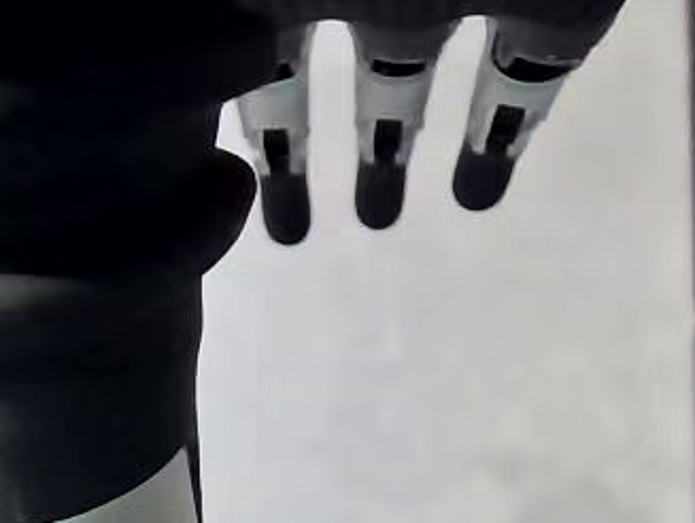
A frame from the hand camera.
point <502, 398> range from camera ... 519 mm
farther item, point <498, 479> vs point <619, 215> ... Point <619, 215>
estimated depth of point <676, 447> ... 617 mm
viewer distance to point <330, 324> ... 453 mm
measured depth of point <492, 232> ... 541 mm
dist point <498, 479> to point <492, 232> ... 203 mm
